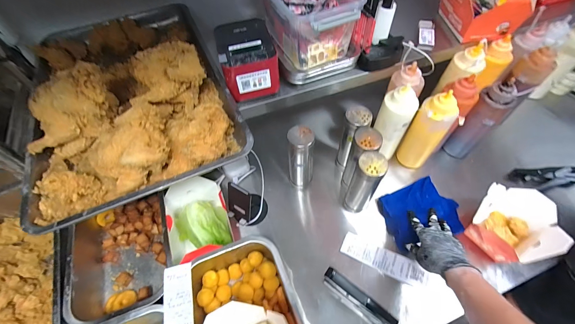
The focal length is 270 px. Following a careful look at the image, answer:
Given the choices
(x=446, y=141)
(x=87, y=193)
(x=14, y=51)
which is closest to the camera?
(x=87, y=193)

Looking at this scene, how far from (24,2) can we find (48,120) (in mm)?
411

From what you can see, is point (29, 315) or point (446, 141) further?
point (446, 141)

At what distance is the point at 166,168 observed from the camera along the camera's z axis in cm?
49.1

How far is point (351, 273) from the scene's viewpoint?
0.633 metres

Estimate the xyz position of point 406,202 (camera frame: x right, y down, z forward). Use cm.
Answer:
(31.4, 10.6, 70.4)

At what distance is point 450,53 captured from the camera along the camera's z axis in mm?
729

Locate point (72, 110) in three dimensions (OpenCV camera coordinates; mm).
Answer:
(-372, -88, 462)

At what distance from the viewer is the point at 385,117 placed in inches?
25.87

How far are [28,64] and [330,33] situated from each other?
68.6 cm

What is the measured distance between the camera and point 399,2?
3.743 ft

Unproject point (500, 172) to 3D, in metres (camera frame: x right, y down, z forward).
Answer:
(0.620, 0.030, 0.777)

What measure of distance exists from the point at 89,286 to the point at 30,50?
552mm

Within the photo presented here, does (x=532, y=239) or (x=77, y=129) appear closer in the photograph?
(x=77, y=129)

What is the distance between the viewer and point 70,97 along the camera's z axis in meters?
0.449

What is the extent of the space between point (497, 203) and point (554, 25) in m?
0.524

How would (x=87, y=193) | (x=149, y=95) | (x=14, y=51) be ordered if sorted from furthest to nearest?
(x=14, y=51) > (x=149, y=95) > (x=87, y=193)

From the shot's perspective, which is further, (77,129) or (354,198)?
(354,198)

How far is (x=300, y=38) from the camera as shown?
553 mm

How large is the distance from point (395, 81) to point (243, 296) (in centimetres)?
62.7

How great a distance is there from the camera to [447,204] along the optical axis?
2.260 ft

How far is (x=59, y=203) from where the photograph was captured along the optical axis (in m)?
0.425

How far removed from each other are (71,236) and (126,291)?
6.76 inches
